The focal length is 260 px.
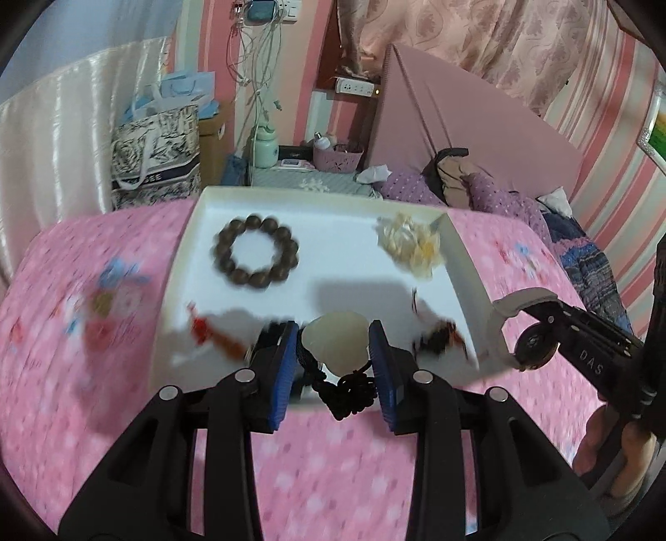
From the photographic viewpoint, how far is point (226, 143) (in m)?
0.837

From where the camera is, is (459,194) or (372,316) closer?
(372,316)

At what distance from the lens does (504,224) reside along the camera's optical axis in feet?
1.444

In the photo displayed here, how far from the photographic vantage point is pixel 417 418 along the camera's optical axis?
2.39 inches

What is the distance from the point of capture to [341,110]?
903 millimetres

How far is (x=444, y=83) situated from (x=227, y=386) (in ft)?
3.764

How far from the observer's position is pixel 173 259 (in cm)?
23.9

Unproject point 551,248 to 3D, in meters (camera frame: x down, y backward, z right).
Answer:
(-0.072, -0.789, 0.927)

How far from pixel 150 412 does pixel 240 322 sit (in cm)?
17.0

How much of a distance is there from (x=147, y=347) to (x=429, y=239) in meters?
0.326

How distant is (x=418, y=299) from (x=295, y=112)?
0.894 m

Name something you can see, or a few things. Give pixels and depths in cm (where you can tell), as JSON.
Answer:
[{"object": "pale jade pendant", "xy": [335, 346], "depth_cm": 11.8}, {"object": "white tray", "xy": [460, 258], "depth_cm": 30.4}, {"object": "wooden bead bracelet", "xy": [256, 254]}]

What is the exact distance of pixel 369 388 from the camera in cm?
10.7

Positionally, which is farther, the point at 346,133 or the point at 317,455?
the point at 346,133

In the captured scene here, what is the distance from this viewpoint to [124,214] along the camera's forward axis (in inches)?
10.33

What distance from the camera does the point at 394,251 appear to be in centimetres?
30.2

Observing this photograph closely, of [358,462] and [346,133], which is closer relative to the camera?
[358,462]

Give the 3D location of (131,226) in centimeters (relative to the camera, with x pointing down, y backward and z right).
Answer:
(-4.8, -24.7, -24.9)
